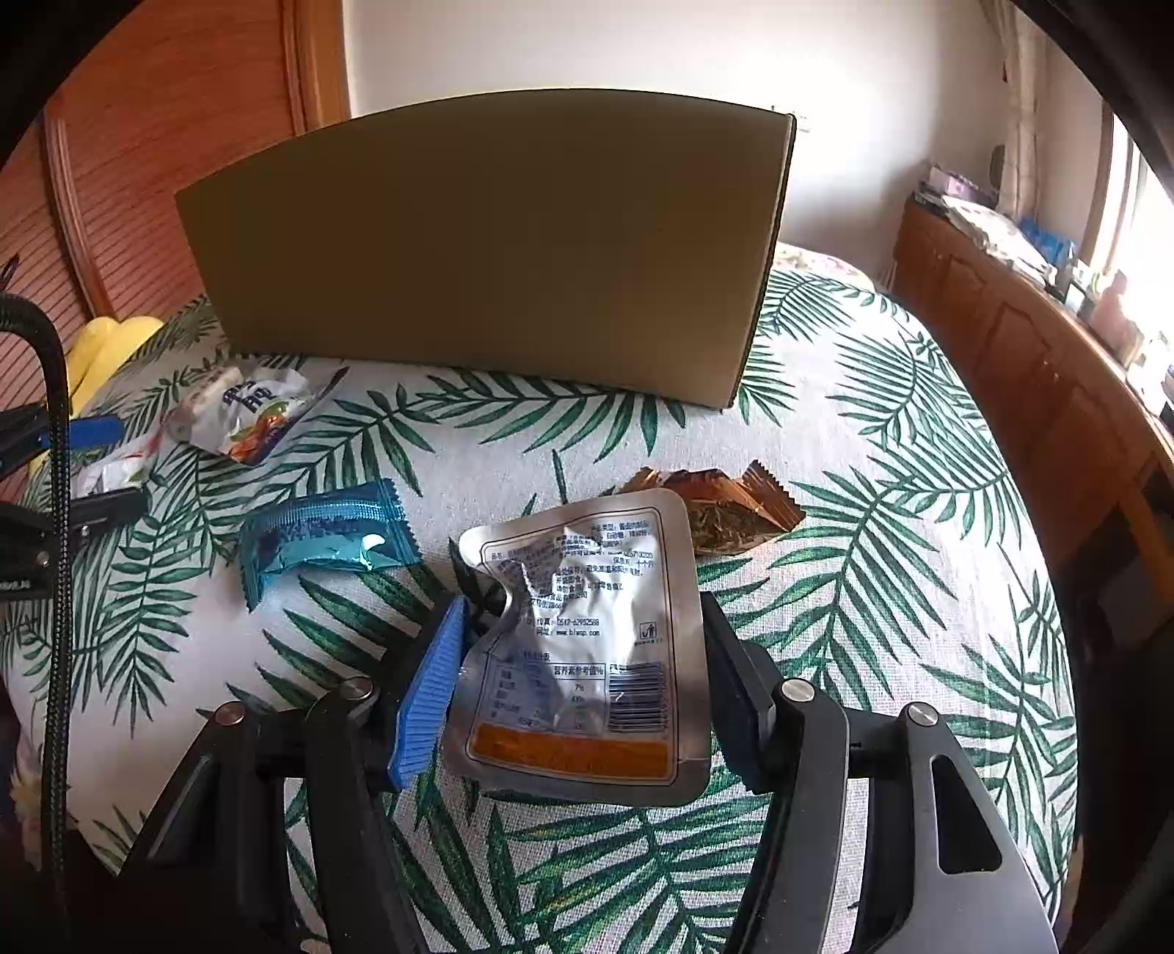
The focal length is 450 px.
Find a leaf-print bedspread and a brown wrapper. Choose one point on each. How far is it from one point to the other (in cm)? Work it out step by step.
Leaf-print bedspread: pixel (907, 588), depth ≈ 12.3 cm
Brown wrapper: pixel (731, 514), depth ≈ 11.8 cm
Difference in the image plane ≈ 7.8 cm
Depth difference = 12.3 - 11.8 = 0.5 cm
Straight-line distance = sqrt(difference in the image plane^2 + depth difference^2) = sqrt(7.8^2 + 0.5^2) = 7.8 cm
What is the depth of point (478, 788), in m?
0.09
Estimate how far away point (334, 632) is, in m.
0.12
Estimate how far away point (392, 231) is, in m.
0.14
